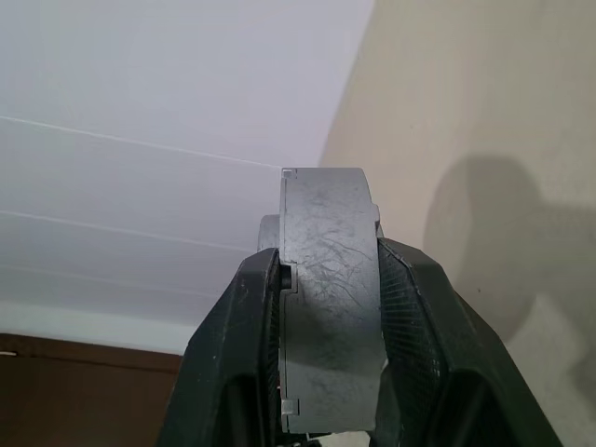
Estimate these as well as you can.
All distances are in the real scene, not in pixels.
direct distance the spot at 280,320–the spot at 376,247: 3 centimetres
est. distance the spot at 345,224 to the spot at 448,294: 3 centimetres
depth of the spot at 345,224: 9 centimetres
